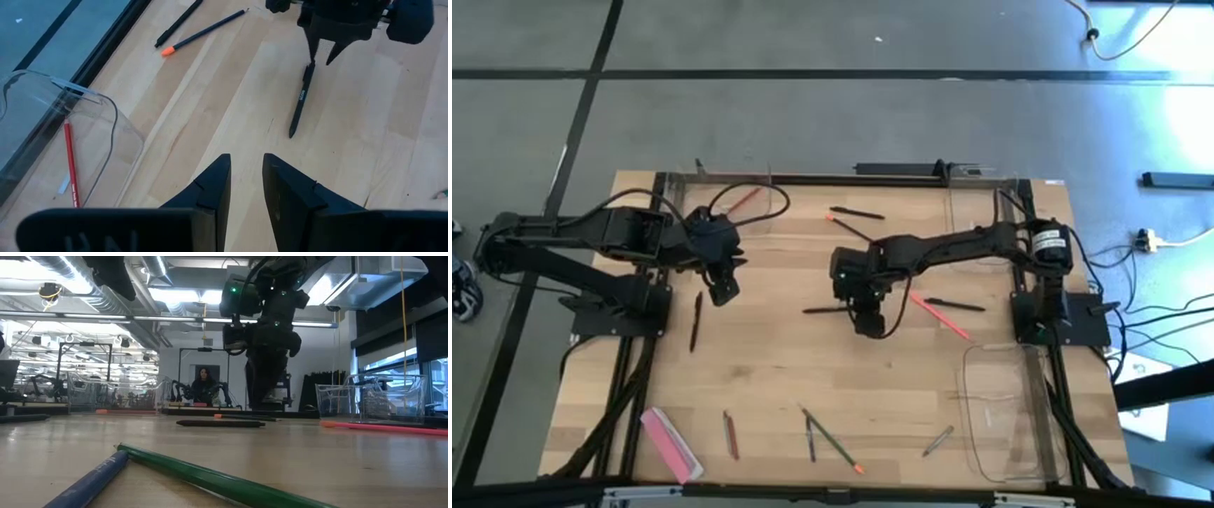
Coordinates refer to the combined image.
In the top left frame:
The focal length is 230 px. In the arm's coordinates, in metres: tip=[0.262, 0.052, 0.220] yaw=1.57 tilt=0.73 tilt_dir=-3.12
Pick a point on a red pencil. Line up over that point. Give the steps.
Red pencil: pixel (71, 162)
Spot straight below the gripper: (237, 201)
Gap right in the picture ≈ -0.257 m
Gap up in the picture ≈ 0.057 m
Picture right, in the arm's axes = (cos(yaw), sin(yaw)) = (cos(1.57), sin(1.57)) = (0.001, 1.000)
Picture up, in the arm's axes = (-sin(yaw), cos(yaw)) = (-1.000, 0.001)
Move = gap right × picture right + gap up × picture up = -0.257 × (0.001, 1.000) + 0.057 × (-1.000, 0.001) = (-0.057, -0.257) m
Target = tip + move = (0.262, 0.052) + (-0.057, -0.257) = (0.205, -0.205) m
Distance to move = √((-0.057)² + (-0.257)²) = 0.263 m
Lined up to begin with (within 0.02 m)? 0.263 ≥ 0.02, so no
